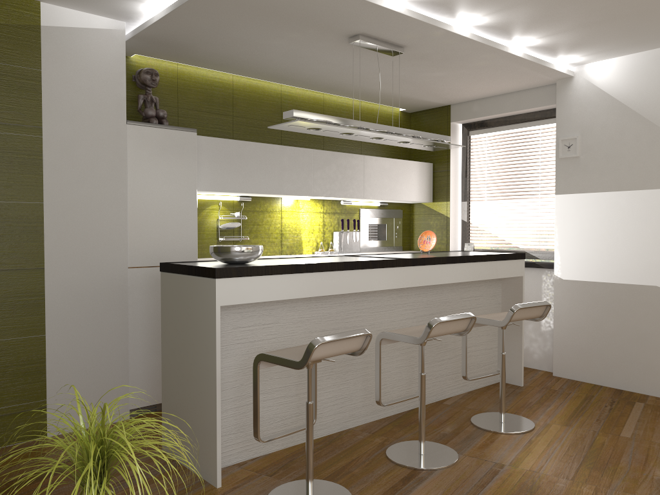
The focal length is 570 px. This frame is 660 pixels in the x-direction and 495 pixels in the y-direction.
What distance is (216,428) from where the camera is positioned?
2.93 metres

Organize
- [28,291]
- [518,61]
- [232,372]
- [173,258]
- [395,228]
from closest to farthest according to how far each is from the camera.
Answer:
[232,372] → [28,291] → [173,258] → [518,61] → [395,228]

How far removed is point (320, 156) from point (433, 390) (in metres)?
2.30

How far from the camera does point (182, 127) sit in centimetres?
421

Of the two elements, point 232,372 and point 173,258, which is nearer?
point 232,372

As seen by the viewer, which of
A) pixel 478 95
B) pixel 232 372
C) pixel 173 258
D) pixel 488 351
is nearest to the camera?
pixel 232 372

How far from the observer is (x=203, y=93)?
484cm

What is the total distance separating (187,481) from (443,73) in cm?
373

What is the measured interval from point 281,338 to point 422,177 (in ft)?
10.9

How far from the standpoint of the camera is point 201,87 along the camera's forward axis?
15.8 ft

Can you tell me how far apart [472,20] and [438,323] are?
216cm

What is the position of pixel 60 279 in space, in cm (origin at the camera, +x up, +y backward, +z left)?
(-21, -369, 174)

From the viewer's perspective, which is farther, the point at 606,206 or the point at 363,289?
the point at 606,206

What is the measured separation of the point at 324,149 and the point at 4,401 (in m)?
3.53

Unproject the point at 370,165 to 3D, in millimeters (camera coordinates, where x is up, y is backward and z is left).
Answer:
(818, -5689, -407)

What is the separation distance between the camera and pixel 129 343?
399 centimetres

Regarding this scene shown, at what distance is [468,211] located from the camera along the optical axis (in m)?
6.20

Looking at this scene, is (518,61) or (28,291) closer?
(28,291)

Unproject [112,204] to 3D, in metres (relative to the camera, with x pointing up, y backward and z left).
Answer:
(0.29, -3.89, 1.48)

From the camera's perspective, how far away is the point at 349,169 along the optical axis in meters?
5.50

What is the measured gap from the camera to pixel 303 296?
3.28 m

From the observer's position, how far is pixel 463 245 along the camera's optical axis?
6239 millimetres

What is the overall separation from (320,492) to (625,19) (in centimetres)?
359
